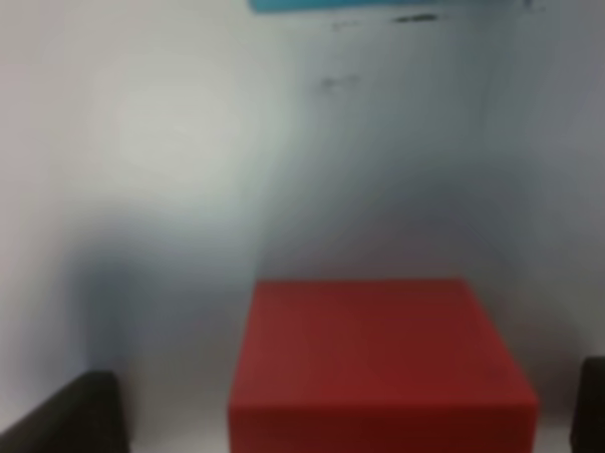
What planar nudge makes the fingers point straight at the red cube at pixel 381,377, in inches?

Right 0.2 inches; up 0.9 inches.

